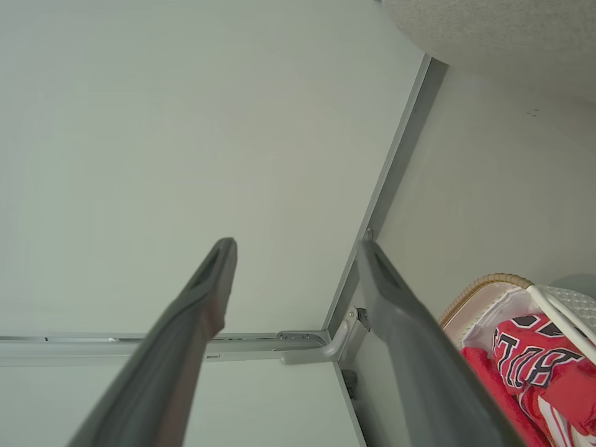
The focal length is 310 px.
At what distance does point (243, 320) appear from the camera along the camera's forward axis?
956 millimetres

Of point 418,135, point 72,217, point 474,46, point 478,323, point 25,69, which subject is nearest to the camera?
point 474,46

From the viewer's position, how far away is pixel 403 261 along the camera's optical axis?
78.3 centimetres

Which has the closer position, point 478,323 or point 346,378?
point 478,323

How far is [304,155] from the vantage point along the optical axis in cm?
71.1

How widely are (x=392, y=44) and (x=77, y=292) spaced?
0.948 meters

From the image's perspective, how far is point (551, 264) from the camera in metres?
0.452

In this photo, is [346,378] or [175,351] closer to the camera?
[175,351]

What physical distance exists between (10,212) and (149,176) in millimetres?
306

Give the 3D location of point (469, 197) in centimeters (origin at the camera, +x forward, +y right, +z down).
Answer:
(60.6, 33.6, -5.2)

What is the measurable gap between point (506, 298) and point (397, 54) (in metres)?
0.506

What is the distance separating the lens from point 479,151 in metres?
0.592

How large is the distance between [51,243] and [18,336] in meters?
0.357

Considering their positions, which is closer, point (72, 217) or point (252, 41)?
point (252, 41)

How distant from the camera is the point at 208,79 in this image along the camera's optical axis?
1.935 ft

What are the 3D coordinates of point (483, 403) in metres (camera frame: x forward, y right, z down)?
(0.057, 0.034, 0.033)

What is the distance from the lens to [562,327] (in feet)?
0.917

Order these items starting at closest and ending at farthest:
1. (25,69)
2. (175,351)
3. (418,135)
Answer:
(175,351) < (25,69) < (418,135)

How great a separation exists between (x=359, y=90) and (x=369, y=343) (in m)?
0.689

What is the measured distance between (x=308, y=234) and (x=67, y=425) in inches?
27.37

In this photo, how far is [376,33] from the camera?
60.6 centimetres

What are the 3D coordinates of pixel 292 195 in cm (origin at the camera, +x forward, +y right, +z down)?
(76.0, -1.4, -7.0)

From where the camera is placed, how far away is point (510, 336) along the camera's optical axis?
37.2 centimetres
